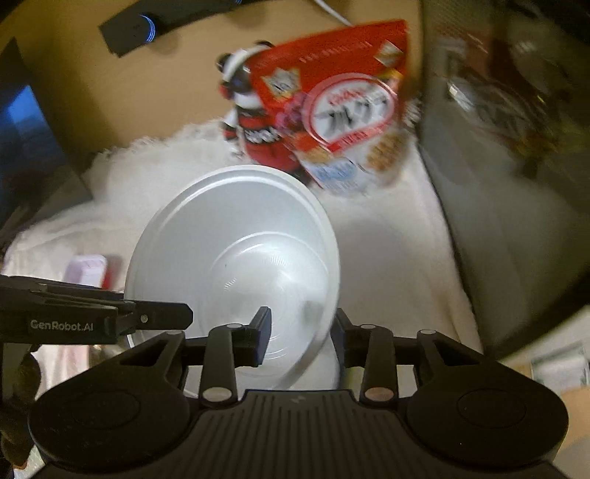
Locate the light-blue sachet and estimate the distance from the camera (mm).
Not in this picture
So how far away from us is the white bowl at (236, 251) in this picture?
Approximately 169 mm
